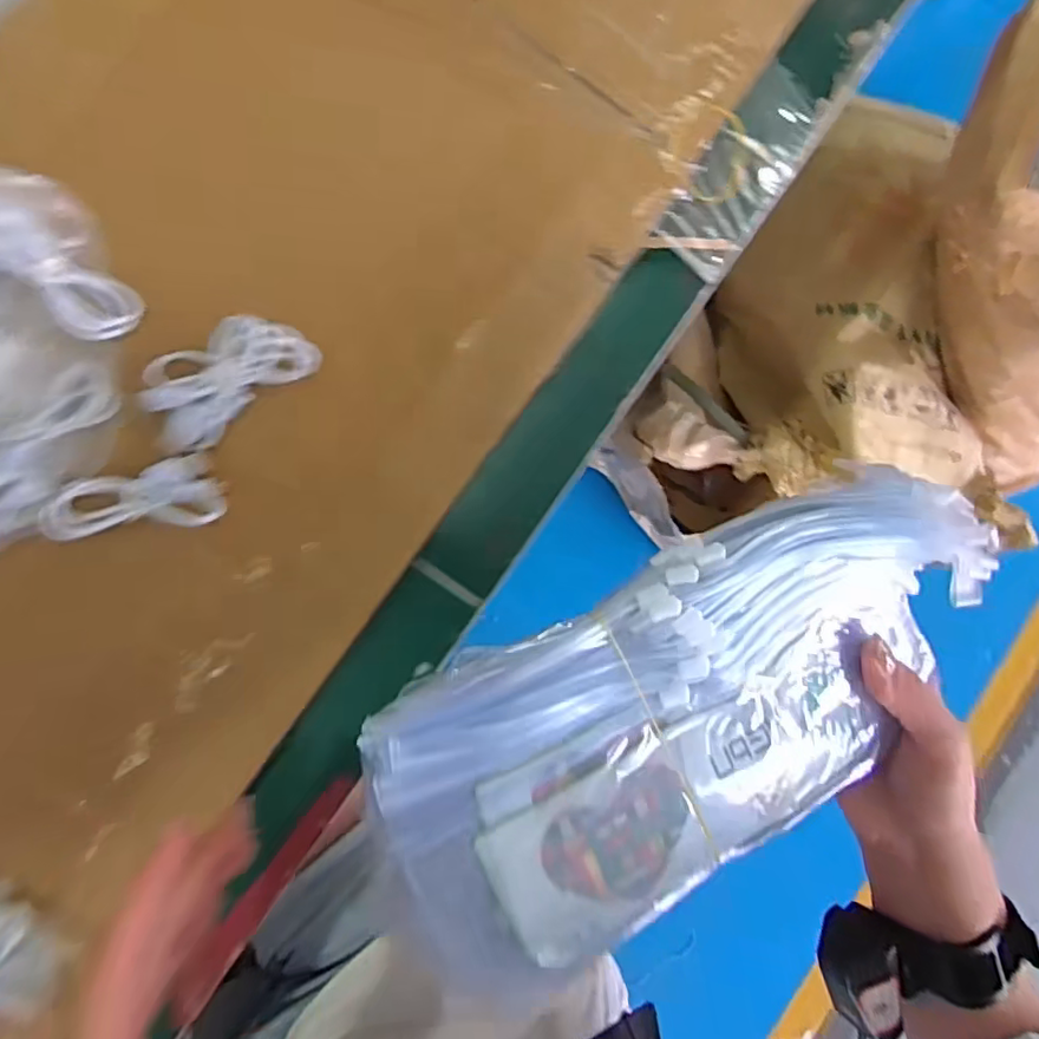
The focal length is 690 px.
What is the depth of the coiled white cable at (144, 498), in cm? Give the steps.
Edge pixels: (40, 514), (221, 486)
Physical size ~ 8.5 cm
Apparent size = sqrt((221 - 40)**2 + (514 - 486)**2) = 183 px
Distance from the camera = focal length * physical size / apparent size = 690 * 8.5 / 183 = 32.0 cm
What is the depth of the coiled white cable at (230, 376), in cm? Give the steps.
Edge pixels: (160, 440), (319, 349)
Physical size ~ 8.5 cm
Apparent size = sqrt((319 - 160)**2 + (440 - 349)**2) = 183 px
Distance from the camera = focal length * physical size / apparent size = 690 * 8.5 / 183 = 32.0 cm
